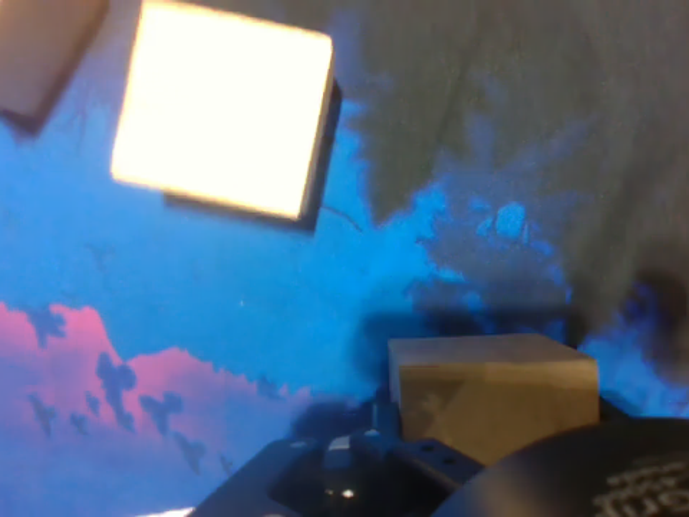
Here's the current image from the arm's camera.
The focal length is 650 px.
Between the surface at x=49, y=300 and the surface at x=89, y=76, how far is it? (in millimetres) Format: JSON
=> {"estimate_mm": 91}
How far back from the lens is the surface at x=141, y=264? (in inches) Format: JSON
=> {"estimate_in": 10.6}
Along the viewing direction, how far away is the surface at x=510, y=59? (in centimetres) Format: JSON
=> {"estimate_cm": 26.5}
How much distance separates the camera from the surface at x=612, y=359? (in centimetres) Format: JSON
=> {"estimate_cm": 27.3}
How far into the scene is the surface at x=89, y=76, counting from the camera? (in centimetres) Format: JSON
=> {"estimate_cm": 26.4}
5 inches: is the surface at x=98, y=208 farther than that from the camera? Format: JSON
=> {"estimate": true}
